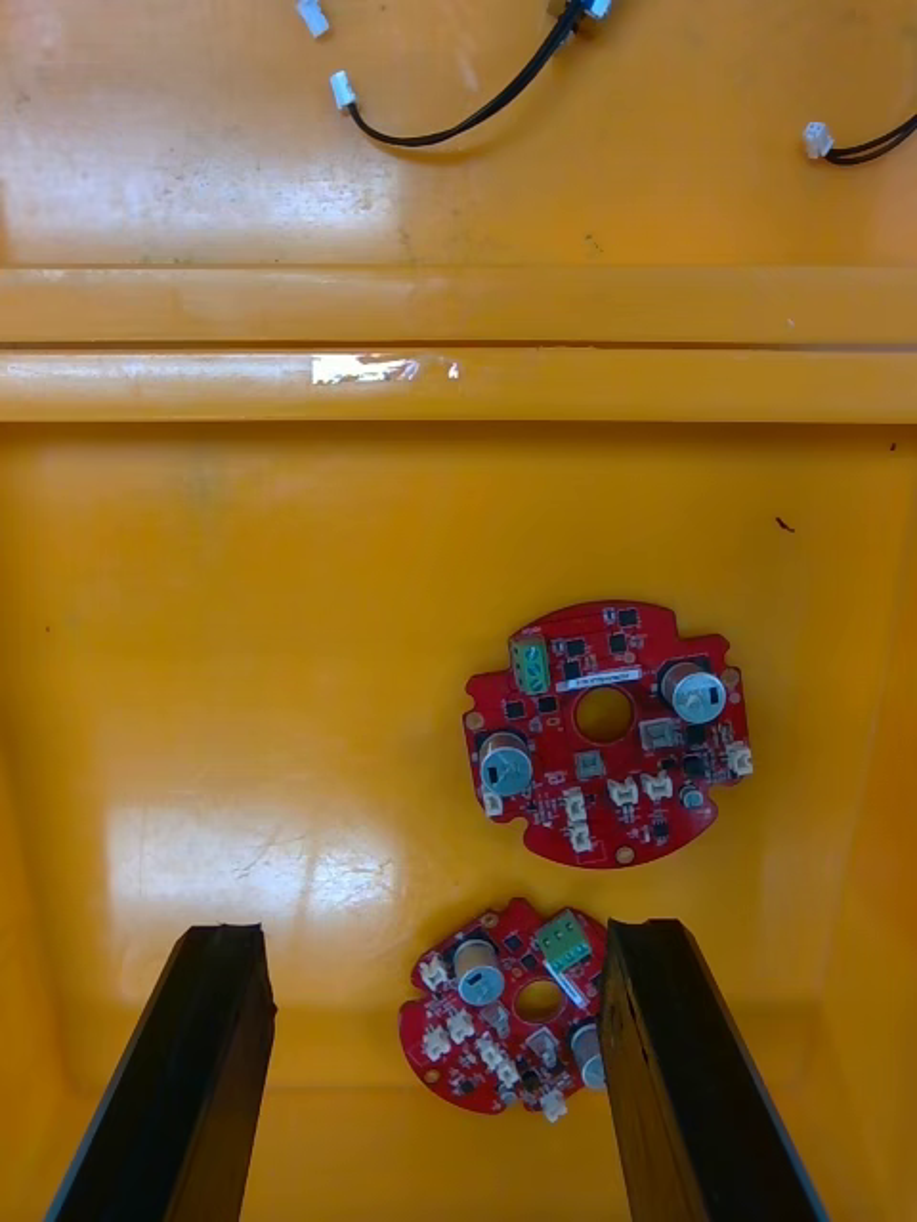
In reality, the larger of the silver cylinder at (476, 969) and the round red circuit board at (526, 739) is the round red circuit board.
In this shot, the vertical image direction of the green terminal block at (530, 659) with respect to the silver cylinder is up.
In image terms, the vertical direction the silver cylinder must move to reach the round red circuit board at (526, 739) is up.
